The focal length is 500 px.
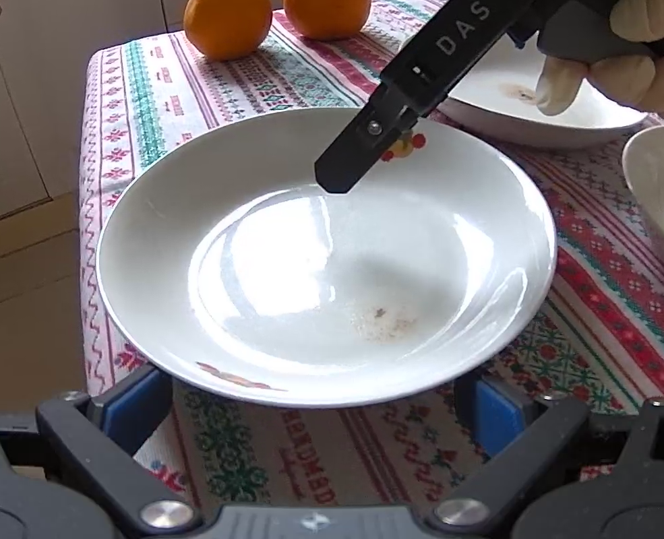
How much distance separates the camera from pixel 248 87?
361 mm

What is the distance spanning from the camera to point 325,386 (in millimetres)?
148

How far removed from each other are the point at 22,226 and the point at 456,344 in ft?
3.94

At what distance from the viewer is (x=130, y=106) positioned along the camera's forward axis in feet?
1.14

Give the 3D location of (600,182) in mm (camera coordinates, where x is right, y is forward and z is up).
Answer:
(158, 262, 49)

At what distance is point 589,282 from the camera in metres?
0.21

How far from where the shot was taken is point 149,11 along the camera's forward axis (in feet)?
2.95

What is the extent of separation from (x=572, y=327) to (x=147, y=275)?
168 millimetres

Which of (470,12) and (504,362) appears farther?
(504,362)

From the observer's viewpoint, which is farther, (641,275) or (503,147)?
(503,147)

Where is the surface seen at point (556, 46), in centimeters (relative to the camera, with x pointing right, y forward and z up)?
(9.1, 17.3, 8.9)

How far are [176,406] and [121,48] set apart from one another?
43.5cm

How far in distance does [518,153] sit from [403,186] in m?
0.11

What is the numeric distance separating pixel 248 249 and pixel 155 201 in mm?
44

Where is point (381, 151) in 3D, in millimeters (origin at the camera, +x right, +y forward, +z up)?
(17, 170, 40)

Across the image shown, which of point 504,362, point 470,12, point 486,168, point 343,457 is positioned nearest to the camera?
point 470,12

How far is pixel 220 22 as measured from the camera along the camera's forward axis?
14.79 inches

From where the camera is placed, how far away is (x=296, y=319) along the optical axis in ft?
0.57

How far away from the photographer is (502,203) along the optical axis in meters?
0.19

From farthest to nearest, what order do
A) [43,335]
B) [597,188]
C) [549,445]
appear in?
1. [43,335]
2. [597,188]
3. [549,445]

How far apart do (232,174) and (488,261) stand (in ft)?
0.38

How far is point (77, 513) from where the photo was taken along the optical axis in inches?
2.23

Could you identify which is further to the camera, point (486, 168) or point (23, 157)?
point (23, 157)
